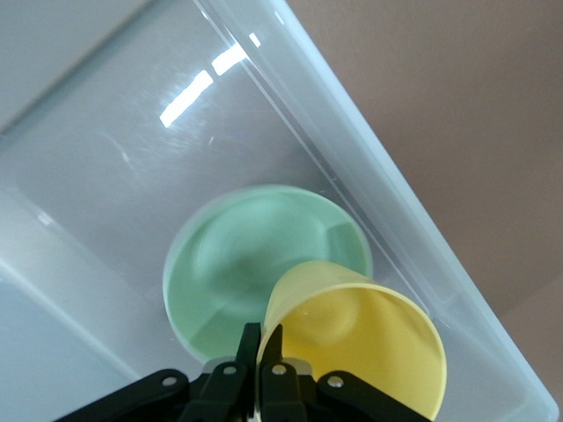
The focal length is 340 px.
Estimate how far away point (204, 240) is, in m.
0.229
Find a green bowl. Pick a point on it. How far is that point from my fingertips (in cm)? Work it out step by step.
Where the fingertips would meet: pixel (262, 343), depth ≈ 16.4 cm
Green bowl: pixel (227, 258), depth ≈ 23.3 cm
Ahead = object depth − fingertip depth = 23.3 − 16.4 = 6.9 cm
Right of the fingertips ≈ -2.8 cm
Down from the fingertips ≈ -3.2 cm
Straight-line distance = √(ahead² + right² + down²) = √(6.9² + (-2.8)² + (-3.2)²) = 8.1 cm
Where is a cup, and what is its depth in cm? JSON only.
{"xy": [347, 323], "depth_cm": 21.6}
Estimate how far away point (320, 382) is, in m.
0.109
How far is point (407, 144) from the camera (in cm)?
23.7
